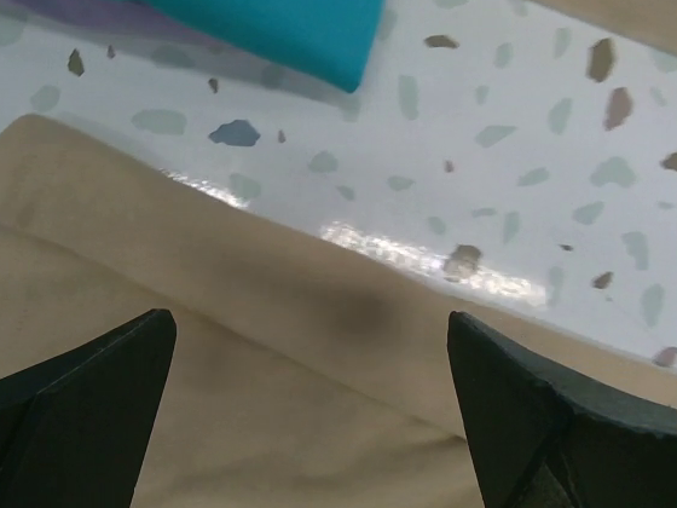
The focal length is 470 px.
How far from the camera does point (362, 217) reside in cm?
19.9

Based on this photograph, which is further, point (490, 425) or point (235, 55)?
point (235, 55)

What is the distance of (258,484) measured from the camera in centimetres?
19.2

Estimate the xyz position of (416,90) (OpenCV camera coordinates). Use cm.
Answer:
(3.3, -7.0, 20.0)

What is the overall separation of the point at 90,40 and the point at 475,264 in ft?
0.603

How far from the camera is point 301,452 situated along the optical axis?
19.5 centimetres

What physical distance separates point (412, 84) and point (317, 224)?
73mm

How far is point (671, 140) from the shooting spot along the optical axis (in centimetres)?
21.5

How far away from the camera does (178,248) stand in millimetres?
189

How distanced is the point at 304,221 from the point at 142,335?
8.9 centimetres

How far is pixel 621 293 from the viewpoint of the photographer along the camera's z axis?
0.214 m

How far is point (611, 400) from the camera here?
8.1 cm

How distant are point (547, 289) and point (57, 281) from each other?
0.675 feet

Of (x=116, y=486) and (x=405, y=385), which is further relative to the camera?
(x=405, y=385)

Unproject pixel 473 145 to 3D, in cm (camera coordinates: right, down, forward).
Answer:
(5.9, -4.7, 20.4)

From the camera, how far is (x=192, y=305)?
19.0 cm

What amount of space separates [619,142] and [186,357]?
211 mm

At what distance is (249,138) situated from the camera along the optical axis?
0.632 ft

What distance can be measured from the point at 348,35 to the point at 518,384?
4.98 inches

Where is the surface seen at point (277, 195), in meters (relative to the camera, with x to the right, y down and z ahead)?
(-0.025, -0.024, 0.195)

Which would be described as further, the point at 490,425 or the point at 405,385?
the point at 405,385
